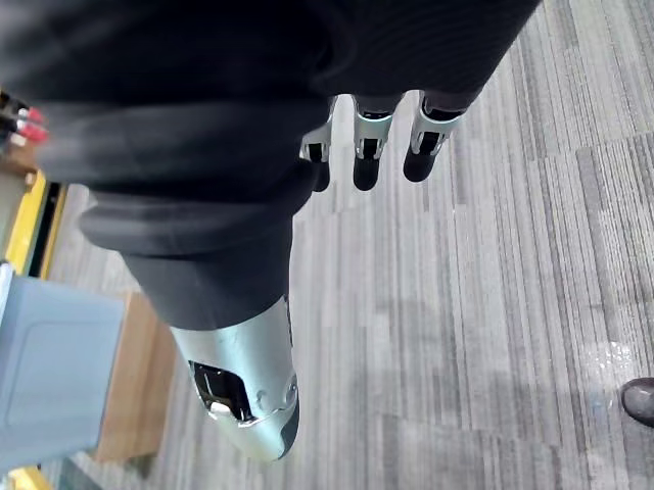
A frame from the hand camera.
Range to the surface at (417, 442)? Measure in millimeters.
574 millimeters

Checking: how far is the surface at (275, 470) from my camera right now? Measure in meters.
0.751 meters

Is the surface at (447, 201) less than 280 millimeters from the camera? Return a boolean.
false

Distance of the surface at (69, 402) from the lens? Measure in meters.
0.879 meters

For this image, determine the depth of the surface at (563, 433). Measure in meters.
0.464 meters

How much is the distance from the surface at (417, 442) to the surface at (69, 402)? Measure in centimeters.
94.6 centimeters

